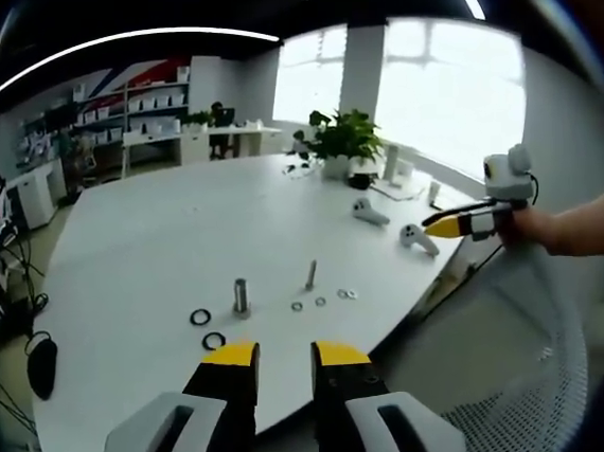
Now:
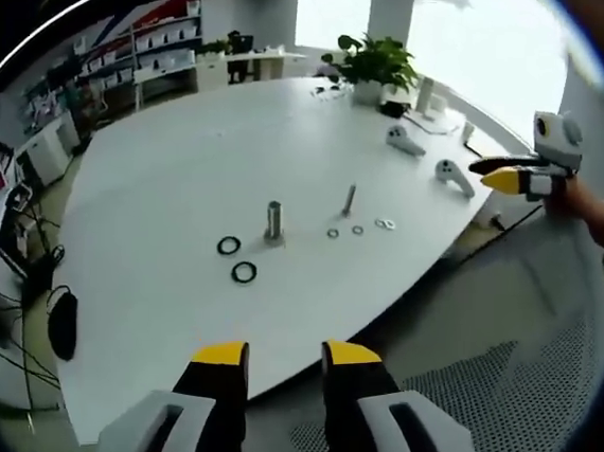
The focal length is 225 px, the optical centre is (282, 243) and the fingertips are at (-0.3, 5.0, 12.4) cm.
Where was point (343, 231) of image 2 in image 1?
[307, 303]
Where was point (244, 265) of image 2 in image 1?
[214, 335]
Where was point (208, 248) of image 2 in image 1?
[180, 318]
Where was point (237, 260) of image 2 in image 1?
[208, 331]
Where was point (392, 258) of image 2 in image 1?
[354, 324]
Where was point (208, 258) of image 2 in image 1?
[180, 327]
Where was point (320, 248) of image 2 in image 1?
[285, 319]
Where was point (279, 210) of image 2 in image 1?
[244, 286]
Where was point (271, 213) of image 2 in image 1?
[238, 289]
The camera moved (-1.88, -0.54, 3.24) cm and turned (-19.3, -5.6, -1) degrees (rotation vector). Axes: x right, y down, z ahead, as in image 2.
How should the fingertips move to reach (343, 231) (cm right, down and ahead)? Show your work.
Match in image 1: (307, 303)
Lens distortion: too large to triangulate
Estimated depth ≈ 35.1 cm
Right of the camera ≈ 9.9 cm
Down from the camera ≈ -2.0 cm
From the fingertips = (right, down, depth) − fingertips = (9.9, -2.0, 35.1) − (-0.3, 5.0, 12.4) = (10.2, -7.0, 22.7) cm
Between the fingers? no
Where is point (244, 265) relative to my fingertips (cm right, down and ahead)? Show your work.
Match in image 1: (214, 335)
Lens distortion: too large to triangulate
Estimated depth ≈ 30.9 cm
Right of the camera = (x − centre x) × depth ÷ focal length = (244 − 282) × 30.9 ÷ 225 = -5.2 cm
Down from the camera = (y − centre y) × depth ÷ focal length = (265 − 243) × 30.9 ÷ 225 = 3.0 cm
From the fingertips = (right, down, depth) − fingertips = (-5.2, 3.0, 30.9) − (-0.3, 5.0, 12.4) = (-4.9, -2.0, 18.5) cm
Between the fingers? no
